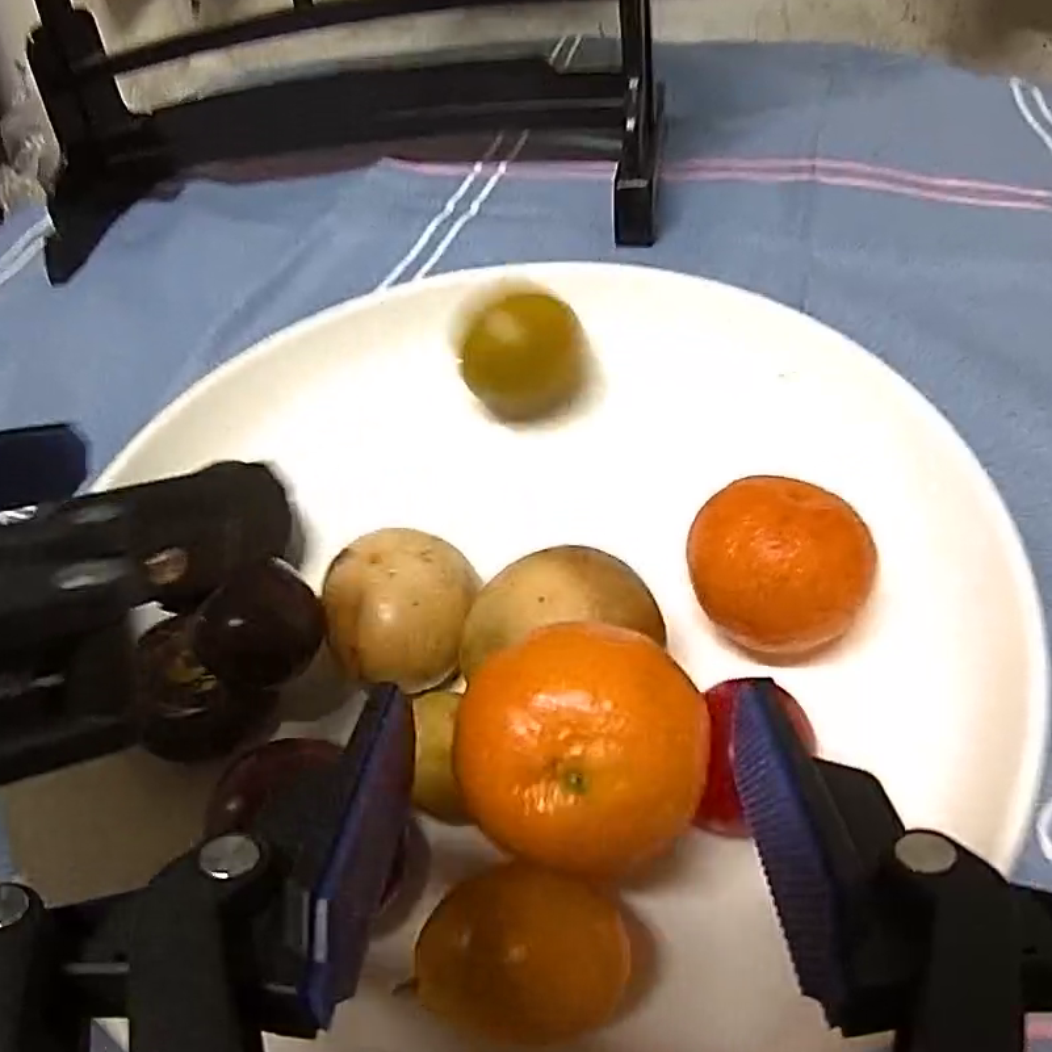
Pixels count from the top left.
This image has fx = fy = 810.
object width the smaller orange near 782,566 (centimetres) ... 4.4
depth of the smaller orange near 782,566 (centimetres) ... 17.0
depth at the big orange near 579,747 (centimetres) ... 12.4
